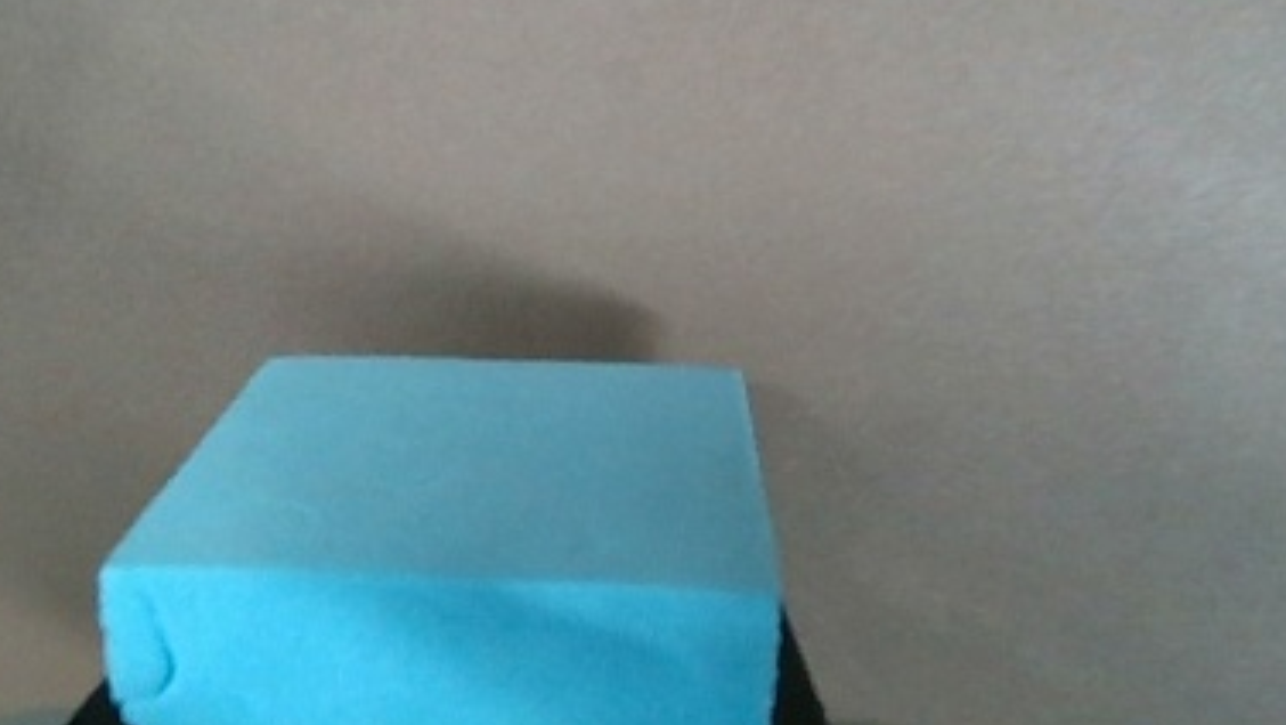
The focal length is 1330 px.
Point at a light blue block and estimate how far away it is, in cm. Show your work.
Position in the image: (439, 617)
Opposite edges: (111, 675), (774, 675)
Span in the image = 774 − 111 = 663 px
Real span ≈ 6.1 cm
Distance = focal length × real span ÷ span in the image = 1330 × 6.1 ÷ 663 = 12.2 cm
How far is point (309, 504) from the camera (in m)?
0.131
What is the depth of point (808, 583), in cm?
19.4
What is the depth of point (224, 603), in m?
0.119
